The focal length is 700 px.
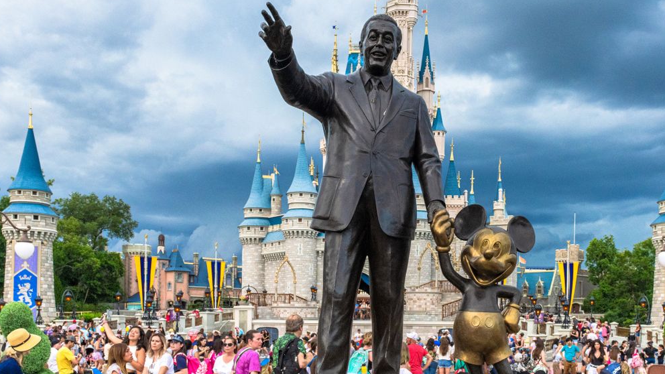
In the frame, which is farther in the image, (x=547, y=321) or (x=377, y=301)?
(x=547, y=321)

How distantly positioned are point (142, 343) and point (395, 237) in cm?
431

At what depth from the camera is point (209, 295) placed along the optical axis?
53.8 metres

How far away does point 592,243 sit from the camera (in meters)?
53.1

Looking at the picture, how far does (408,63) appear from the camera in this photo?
203 feet

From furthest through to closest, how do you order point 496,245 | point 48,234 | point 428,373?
point 48,234, point 428,373, point 496,245

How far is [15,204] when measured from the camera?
45668 millimetres

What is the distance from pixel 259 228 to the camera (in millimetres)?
59312

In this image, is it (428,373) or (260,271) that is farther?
(260,271)

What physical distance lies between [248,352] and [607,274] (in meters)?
48.2

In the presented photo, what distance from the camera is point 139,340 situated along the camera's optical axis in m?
7.60

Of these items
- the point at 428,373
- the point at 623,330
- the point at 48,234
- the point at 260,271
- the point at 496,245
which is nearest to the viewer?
the point at 496,245

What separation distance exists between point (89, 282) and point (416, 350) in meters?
47.1

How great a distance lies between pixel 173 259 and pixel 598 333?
61669mm

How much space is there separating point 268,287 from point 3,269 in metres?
19.4

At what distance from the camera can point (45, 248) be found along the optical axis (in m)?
45.8

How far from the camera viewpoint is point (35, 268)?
4166cm

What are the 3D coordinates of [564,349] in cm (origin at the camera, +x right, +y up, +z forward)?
(531, -371, 1585)

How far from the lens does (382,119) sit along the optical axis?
4497 mm

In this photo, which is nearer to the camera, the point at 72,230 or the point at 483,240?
the point at 483,240

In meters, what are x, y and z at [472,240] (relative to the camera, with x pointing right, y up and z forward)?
(0.88, -0.34, 4.37)

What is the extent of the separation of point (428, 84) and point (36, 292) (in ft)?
131

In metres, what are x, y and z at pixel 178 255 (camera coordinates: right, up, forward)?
(-16.91, -7.56, 77.46)
